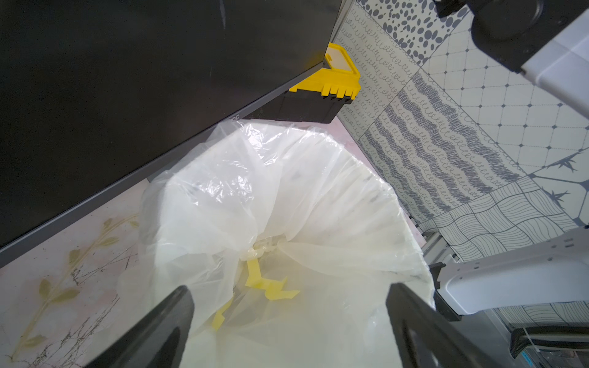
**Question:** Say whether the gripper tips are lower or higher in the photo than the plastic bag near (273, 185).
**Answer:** In the photo, the gripper tips appear lower than the plastic bag near (273, 185).

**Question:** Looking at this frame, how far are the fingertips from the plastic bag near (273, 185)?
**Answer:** 5.2 inches, roughly.

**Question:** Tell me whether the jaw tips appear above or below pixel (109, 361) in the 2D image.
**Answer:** In the 2D image, the jaw tips are above pixel (109, 361).

